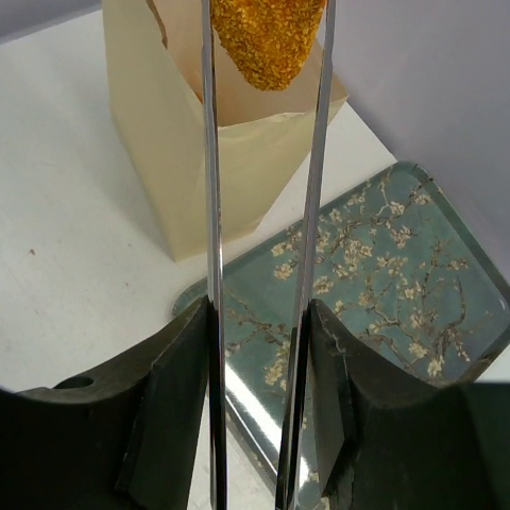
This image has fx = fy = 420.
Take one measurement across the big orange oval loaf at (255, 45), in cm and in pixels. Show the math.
Actual size ≈ 5.2 cm
Opposite edges: (221, 45), (311, 45)
Apparent size = 311 - 221 = 90 px
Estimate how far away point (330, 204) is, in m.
0.580
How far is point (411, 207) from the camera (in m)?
0.623
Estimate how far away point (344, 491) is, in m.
0.075
